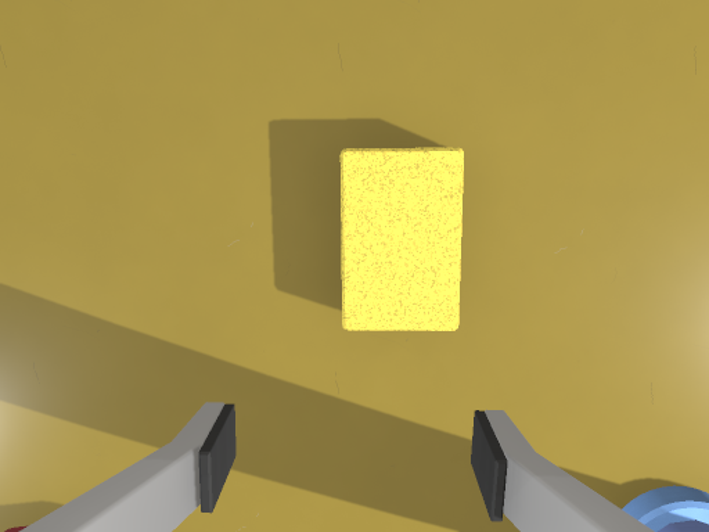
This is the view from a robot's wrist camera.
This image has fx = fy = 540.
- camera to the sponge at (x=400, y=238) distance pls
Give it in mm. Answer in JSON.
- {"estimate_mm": 315}
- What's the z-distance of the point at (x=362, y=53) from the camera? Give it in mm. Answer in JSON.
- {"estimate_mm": 331}
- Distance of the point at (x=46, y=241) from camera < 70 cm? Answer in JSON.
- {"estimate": true}
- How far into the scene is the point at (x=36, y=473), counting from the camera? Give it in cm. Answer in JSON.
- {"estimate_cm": 39.8}
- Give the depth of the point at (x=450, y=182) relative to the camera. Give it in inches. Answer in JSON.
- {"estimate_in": 12.1}
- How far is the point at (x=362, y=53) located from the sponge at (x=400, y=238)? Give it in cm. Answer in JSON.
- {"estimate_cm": 11.8}
